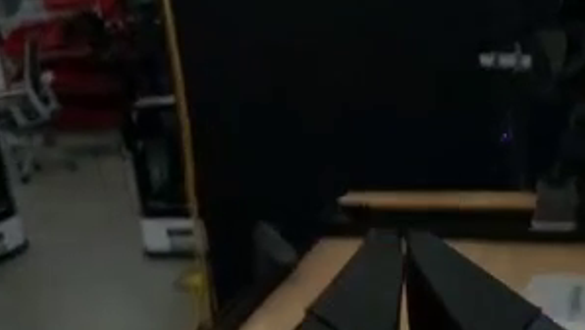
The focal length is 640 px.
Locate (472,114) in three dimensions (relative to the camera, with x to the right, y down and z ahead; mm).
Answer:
(384, -106, 1327)

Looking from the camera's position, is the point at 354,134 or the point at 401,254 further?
the point at 354,134

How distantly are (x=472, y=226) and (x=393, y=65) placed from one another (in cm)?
63.0

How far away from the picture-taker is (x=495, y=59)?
0.583 m

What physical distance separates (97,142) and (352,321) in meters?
4.594

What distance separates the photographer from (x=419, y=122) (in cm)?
136.8

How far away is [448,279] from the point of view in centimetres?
8.3

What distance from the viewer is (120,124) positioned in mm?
3046

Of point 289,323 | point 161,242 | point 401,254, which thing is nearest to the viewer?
point 401,254

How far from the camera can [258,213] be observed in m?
1.614

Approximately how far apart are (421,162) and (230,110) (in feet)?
1.589

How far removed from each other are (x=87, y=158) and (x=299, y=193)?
12.216ft

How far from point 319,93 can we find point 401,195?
21.35 inches

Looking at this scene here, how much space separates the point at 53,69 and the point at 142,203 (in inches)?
69.66

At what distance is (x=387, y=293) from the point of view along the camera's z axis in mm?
79

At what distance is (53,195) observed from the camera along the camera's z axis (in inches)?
166.37

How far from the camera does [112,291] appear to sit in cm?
278.0

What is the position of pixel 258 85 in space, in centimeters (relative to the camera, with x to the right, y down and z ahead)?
(-7.8, -18.9, 151.4)

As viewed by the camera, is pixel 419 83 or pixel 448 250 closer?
pixel 448 250

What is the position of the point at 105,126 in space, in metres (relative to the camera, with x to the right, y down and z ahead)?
(-1.243, -0.258, 4.345)

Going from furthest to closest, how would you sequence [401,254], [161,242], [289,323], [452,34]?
[161,242] → [452,34] → [289,323] → [401,254]

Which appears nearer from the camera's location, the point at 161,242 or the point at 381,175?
the point at 381,175

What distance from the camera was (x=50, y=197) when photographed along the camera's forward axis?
418.9cm
